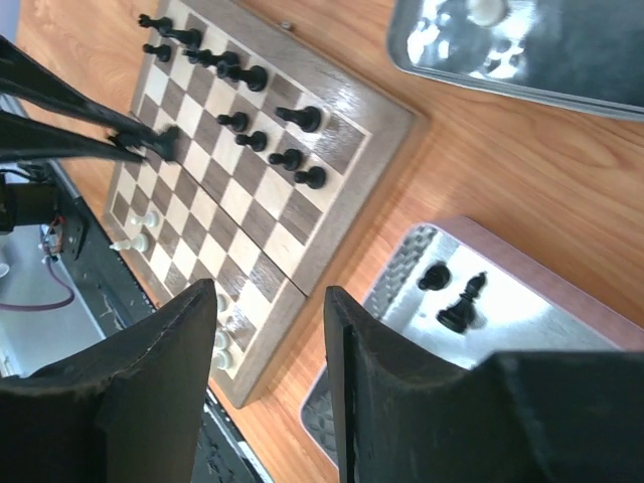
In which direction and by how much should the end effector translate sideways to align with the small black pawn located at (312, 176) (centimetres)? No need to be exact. right by 2 centimetres
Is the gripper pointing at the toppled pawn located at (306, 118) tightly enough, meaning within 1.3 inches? no
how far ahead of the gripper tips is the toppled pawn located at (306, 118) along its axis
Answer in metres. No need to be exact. about 0.16 metres
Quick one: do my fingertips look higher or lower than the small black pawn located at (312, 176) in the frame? lower
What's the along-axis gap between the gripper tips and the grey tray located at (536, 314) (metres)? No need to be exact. about 0.04 metres
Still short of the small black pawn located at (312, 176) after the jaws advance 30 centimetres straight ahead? no
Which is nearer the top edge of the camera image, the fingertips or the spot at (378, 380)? the fingertips
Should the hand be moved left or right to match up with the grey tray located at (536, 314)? right
